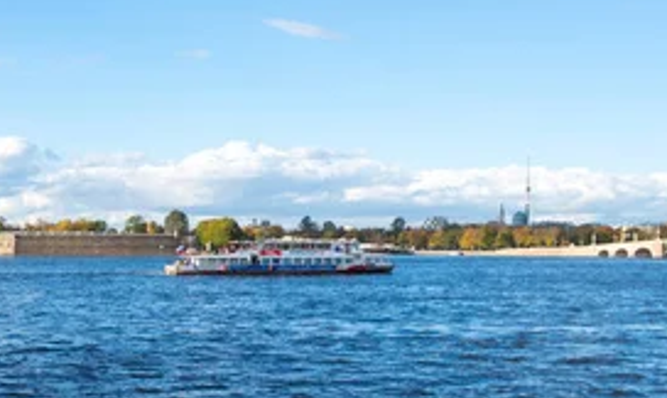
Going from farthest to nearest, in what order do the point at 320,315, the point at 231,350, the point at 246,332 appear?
the point at 320,315, the point at 246,332, the point at 231,350

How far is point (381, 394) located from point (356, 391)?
0.84 meters

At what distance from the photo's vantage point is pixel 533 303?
78501mm

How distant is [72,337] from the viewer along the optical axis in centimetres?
4766

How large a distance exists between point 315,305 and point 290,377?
42313 mm

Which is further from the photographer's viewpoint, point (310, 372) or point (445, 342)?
point (445, 342)

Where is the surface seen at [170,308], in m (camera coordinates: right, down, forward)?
(-11.35, 7.62, 72.26)

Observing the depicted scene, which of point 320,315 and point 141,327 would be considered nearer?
point 141,327

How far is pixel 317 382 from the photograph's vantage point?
1301 inches

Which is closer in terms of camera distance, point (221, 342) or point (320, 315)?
point (221, 342)

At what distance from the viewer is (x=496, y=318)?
2475 inches

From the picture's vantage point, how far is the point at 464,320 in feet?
200

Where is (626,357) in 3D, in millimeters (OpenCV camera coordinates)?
(11176, 6133, 41733)

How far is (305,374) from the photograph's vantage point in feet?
115

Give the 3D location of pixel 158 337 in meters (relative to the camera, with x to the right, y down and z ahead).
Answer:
(-8.17, 6.48, 48.27)

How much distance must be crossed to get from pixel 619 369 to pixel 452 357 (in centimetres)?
630

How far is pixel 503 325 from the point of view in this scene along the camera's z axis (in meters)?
57.1

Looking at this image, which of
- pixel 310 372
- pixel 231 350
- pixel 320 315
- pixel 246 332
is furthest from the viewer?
pixel 320 315

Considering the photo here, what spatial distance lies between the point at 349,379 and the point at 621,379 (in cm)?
875

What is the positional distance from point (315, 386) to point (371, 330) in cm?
2170

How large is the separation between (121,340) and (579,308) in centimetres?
3623

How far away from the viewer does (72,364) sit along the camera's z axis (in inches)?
1450

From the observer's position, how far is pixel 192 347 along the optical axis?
44.0 m
